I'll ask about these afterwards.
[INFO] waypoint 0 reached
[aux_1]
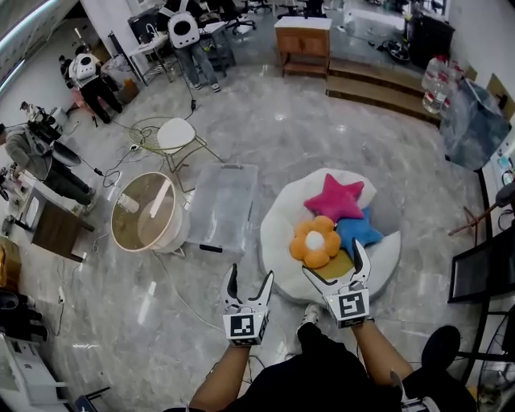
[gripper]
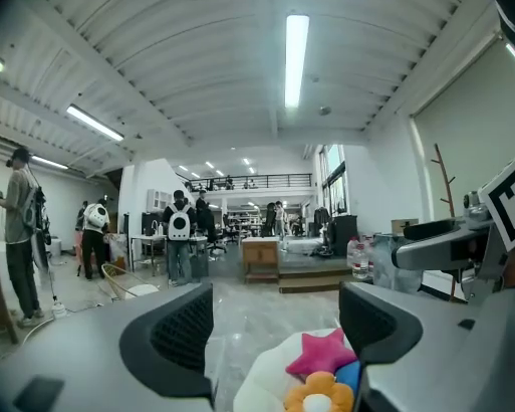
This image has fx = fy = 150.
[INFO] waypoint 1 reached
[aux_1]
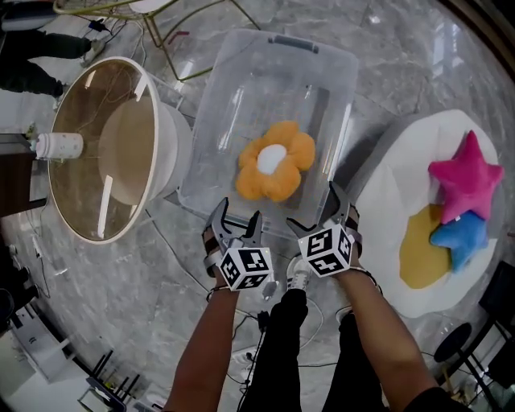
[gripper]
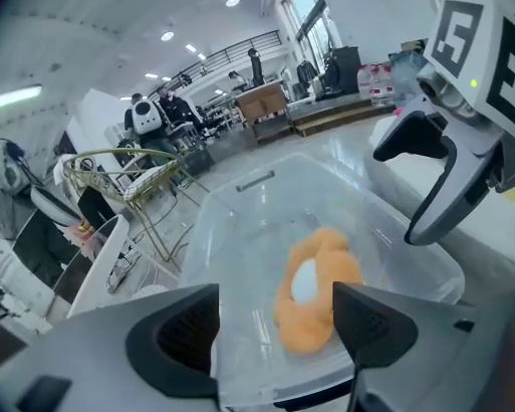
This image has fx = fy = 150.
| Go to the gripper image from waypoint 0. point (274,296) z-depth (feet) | 6.3 |
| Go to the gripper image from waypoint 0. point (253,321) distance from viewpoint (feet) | 4.5 |
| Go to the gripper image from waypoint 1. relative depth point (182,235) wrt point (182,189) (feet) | -3.5 |
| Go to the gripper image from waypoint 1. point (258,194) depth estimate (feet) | 2.1 |
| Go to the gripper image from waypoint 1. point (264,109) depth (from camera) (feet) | 6.0 |
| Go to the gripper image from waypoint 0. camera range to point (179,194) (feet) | 8.2 |
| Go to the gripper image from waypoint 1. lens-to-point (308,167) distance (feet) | 1.7 |
